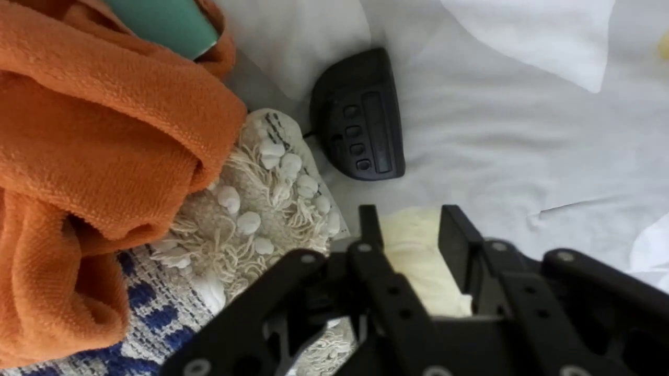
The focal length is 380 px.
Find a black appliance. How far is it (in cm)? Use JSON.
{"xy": [360, 116], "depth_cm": 26.8}
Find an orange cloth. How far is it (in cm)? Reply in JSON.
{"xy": [84, 147], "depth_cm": 17.7}
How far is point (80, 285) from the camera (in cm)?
20.0
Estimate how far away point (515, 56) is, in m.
0.295
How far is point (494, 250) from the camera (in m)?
0.124
